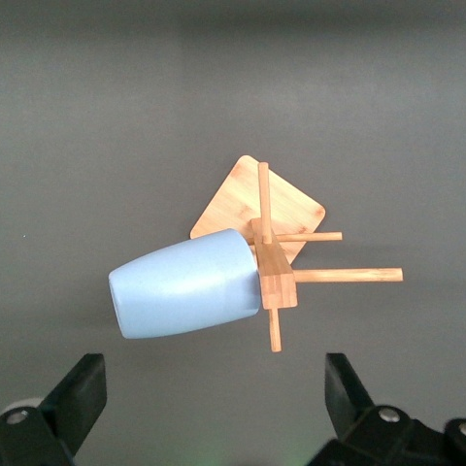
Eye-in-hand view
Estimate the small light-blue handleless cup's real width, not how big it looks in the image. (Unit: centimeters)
That'd be about 6.9 centimeters.
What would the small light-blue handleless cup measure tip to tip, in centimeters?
Maybe 11.0 centimeters.
